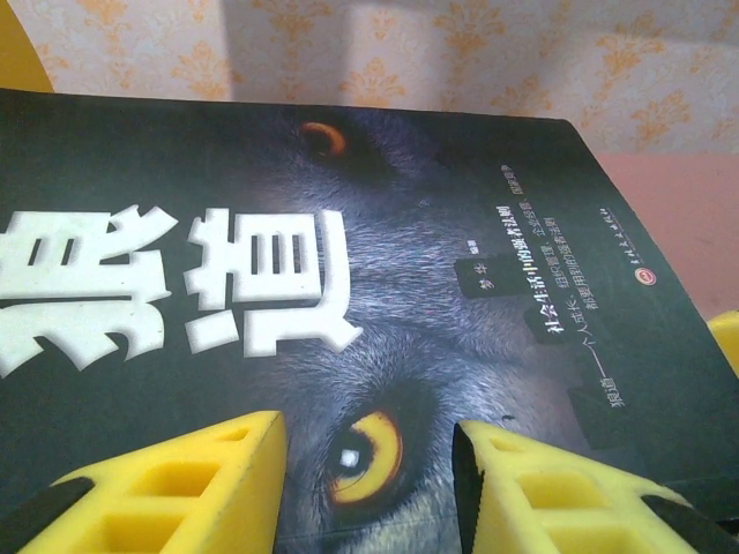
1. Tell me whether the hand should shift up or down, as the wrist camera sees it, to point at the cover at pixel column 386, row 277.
up
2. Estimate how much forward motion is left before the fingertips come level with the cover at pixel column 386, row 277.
4.5 centimeters
